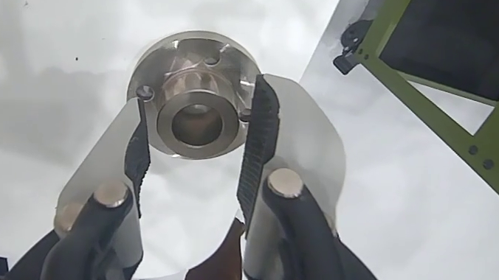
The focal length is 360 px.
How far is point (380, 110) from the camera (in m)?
0.88
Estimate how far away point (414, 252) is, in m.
1.14
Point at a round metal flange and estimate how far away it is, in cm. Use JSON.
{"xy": [194, 84], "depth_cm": 13.0}
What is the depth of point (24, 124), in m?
0.15
